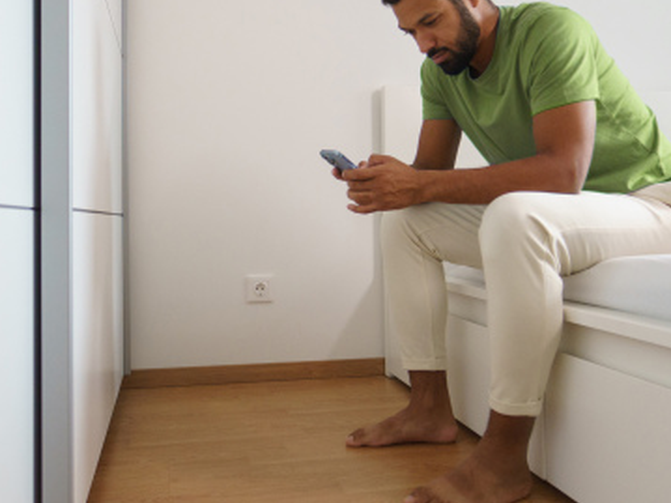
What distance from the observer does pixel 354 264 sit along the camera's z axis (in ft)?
7.40

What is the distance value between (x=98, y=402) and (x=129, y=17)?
4.19 feet

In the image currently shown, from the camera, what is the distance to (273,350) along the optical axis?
220 cm

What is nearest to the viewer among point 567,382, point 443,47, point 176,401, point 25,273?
point 25,273

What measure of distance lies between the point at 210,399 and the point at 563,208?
116cm

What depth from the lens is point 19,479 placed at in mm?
812

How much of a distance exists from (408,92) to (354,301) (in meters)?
0.70

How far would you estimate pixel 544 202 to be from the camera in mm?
1221

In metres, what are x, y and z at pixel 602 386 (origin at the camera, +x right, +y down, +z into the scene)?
(0.42, 0.21, 1.12)

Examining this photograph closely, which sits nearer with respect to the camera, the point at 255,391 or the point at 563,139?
the point at 563,139

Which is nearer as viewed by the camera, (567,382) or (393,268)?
(567,382)

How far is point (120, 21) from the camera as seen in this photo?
1.93m

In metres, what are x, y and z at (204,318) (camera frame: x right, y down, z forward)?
(-0.41, 0.21, 2.14)

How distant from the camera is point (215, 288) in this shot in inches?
84.7

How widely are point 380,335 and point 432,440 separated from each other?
783 millimetres

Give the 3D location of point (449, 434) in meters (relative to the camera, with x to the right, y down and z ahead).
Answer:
(0.24, 0.39, 1.52)

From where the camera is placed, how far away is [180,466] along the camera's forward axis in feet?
4.57

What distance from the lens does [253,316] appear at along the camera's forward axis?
2.18m

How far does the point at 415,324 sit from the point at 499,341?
35 cm

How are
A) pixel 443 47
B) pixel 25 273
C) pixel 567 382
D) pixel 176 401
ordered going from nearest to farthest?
pixel 25 273 → pixel 567 382 → pixel 443 47 → pixel 176 401

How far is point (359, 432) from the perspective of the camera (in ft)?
5.03

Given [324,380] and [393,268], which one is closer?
[393,268]

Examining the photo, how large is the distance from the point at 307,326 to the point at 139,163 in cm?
74
